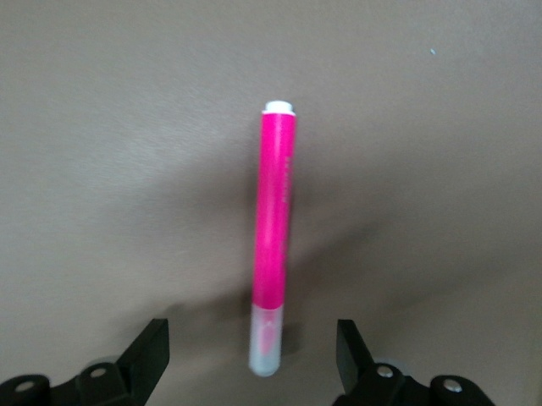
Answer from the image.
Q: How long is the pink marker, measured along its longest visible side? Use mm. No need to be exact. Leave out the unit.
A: 136
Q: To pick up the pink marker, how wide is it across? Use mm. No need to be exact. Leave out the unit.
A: 15
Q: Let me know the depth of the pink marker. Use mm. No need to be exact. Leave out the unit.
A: 151
